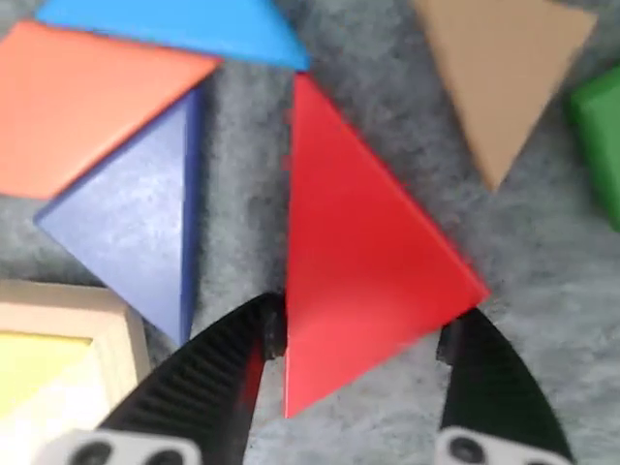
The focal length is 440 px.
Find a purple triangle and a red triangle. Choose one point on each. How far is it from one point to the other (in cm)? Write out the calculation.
Purple triangle: pixel (136, 218), depth ≈ 10.0 cm
Red triangle: pixel (368, 252), depth ≈ 10.2 cm
Offset across the image ≈ 5.4 cm
Depth offset = 10.2 − 10.0 = 0.2 cm
Straight-line distance = √(offset across the image² + depth offset²) = √(5.4² + 0.2²) = 5.4 cm
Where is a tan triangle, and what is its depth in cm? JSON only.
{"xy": [499, 68], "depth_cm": 7.5}
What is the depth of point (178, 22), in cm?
7.7
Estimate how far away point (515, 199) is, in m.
0.10
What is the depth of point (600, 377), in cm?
12.3
